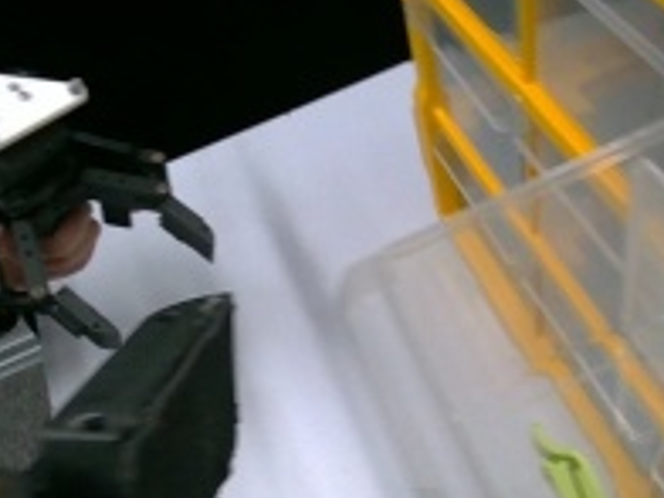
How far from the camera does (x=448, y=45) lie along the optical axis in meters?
0.369

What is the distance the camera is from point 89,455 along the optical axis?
0.067 metres

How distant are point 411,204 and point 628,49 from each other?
14.15 inches

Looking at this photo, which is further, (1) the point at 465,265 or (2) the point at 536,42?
(2) the point at 536,42

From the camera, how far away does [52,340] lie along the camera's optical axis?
1.883 ft

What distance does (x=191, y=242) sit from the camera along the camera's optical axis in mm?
437

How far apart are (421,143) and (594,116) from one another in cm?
23.6

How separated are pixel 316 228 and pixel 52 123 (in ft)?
0.733

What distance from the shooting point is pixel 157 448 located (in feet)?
0.236

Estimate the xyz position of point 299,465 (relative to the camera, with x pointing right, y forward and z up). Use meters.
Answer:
(-0.019, 0.458, -0.136)

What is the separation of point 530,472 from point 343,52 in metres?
0.836

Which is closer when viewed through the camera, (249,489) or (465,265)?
(465,265)

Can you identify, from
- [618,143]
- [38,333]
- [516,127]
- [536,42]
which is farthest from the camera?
[38,333]

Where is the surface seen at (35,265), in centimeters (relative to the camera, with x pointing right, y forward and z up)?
(-15.4, 40.0, -0.9)

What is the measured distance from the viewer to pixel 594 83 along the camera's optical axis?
0.845ft

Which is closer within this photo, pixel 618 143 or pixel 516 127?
pixel 618 143

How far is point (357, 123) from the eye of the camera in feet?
2.165

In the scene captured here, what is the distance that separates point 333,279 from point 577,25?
327 millimetres

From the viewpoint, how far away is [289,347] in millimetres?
520

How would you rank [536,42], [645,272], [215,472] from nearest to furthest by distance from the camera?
[215,472], [645,272], [536,42]

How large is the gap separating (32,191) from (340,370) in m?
0.219

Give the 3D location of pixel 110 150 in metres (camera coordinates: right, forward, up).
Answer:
(-0.128, 0.443, 0.057)

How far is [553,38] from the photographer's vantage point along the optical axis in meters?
0.276
